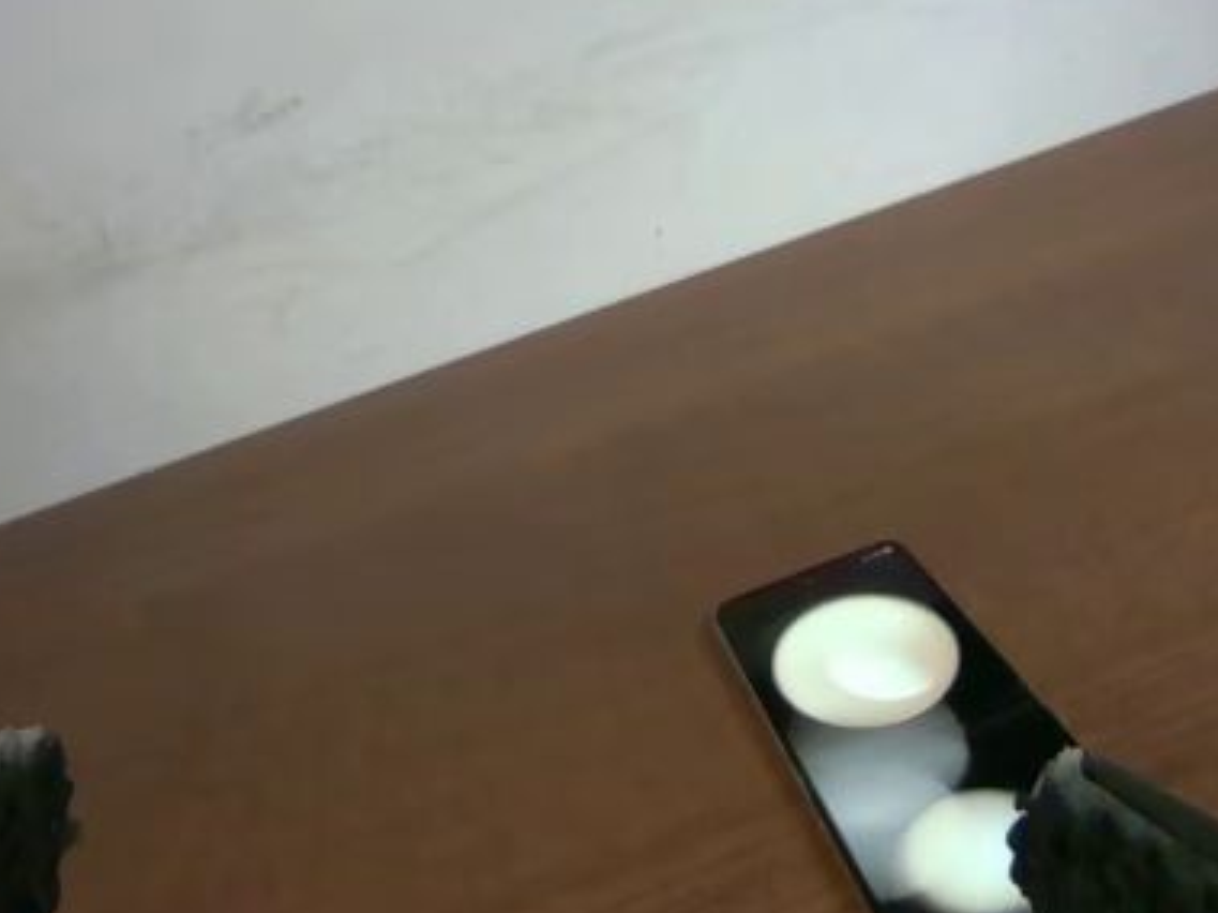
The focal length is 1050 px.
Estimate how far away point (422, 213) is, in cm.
59.0
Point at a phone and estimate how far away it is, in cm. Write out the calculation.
Location: (920, 734)
Edge pixels: (834, 839), (1054, 719)
Apparent size = sqrt((1054 - 834)^2 + (839 - 719)^2) = 251 px
Physical size ≈ 7.1 cm
Depth = focal length * physical size / apparent size = 1050 * 7.1 / 251 = 29.7 cm
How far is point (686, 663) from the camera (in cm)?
35.3
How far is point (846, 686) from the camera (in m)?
0.319
